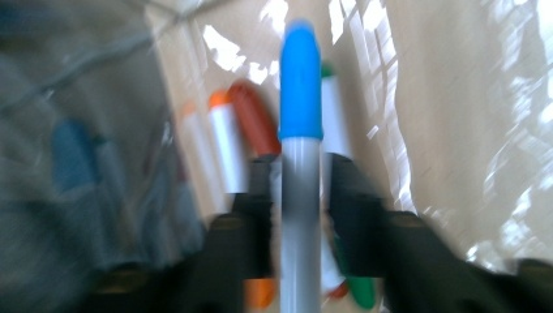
The spot at (269, 175) closer than the spot at (406, 97)? Write 1 for yes and 0 for no.

1

Can you measure the spot at (269, 175) to the spot at (406, 97)? Answer in cm. Roughly is fine.

9

how far away is the spot at (423, 149) from the camera in this shot
Answer in cm. Roughly is fine.

15

How much is the distance from the spot at (423, 149) to the spot at (54, 196)? Answer in cm. Roughly is fine.

24

what is distance of the spot at (54, 196) to the camera
Answer in cm. Roughly is fine.

20

Estimate the real-world distance between the spot at (388, 71) and the spot at (58, 176). Answer in cm. Roughly is fine.

23

